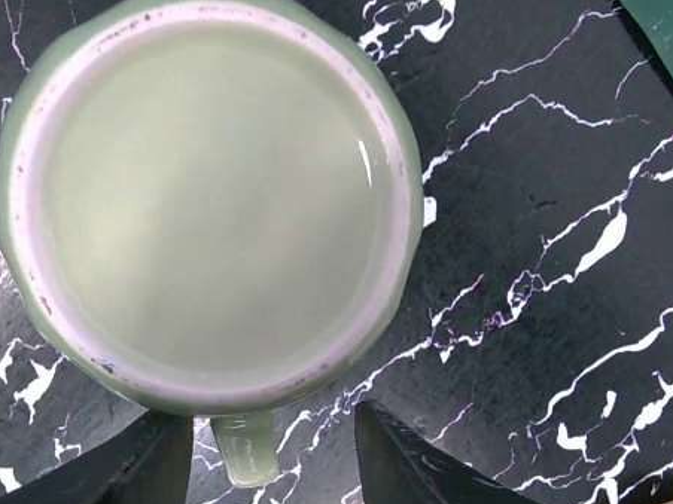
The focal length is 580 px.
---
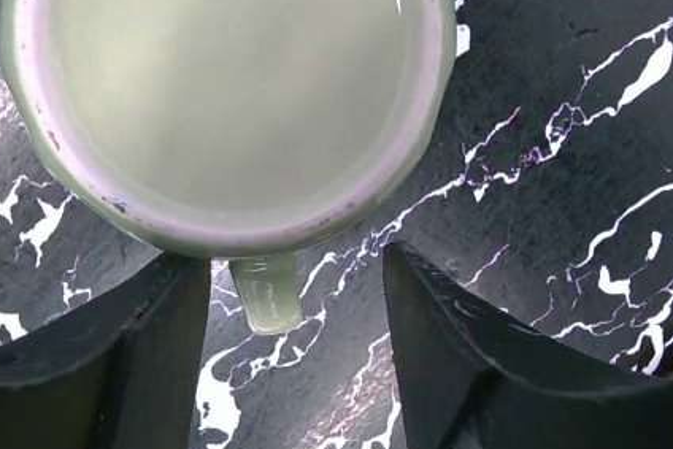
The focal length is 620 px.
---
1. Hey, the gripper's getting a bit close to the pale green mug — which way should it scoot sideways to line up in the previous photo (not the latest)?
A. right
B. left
B
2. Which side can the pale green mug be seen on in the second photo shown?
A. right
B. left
B
